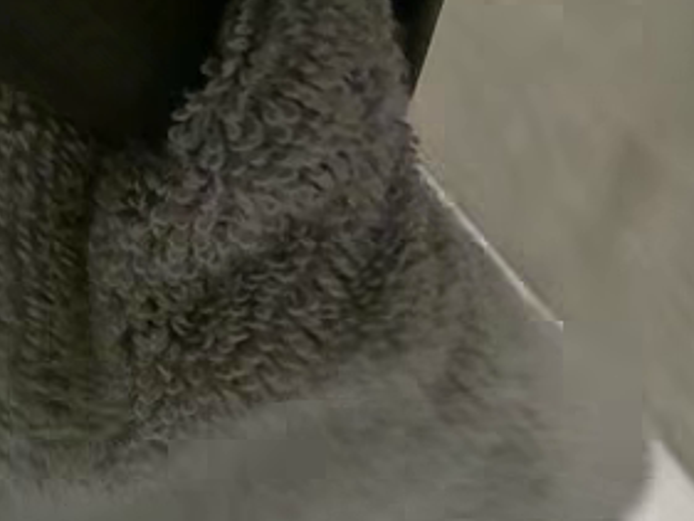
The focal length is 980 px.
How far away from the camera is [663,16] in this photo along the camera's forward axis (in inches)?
24.84

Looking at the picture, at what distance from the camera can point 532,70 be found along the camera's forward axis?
0.681 metres

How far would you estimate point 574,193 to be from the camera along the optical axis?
0.660m

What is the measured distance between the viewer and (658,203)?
0.629m

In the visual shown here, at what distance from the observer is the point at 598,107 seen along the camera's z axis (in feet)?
2.144

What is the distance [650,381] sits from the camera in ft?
2.060

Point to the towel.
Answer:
[33,327]

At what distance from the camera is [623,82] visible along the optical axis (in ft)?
2.114

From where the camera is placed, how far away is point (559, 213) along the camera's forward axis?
667 millimetres
